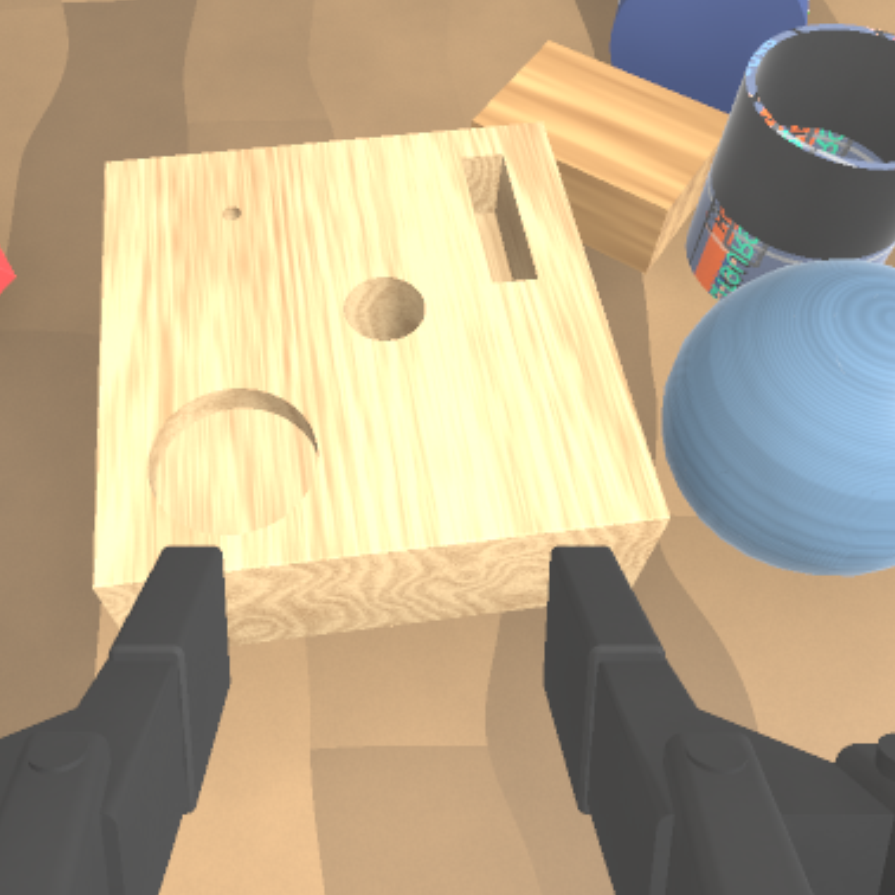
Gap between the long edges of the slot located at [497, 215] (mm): 11
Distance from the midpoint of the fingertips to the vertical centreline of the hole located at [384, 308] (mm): 93
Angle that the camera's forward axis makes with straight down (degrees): 31
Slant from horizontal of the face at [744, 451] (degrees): 64
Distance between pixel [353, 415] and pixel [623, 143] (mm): 123
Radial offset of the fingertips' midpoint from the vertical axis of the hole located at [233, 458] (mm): 62
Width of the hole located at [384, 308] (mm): 18
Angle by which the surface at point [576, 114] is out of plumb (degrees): 90
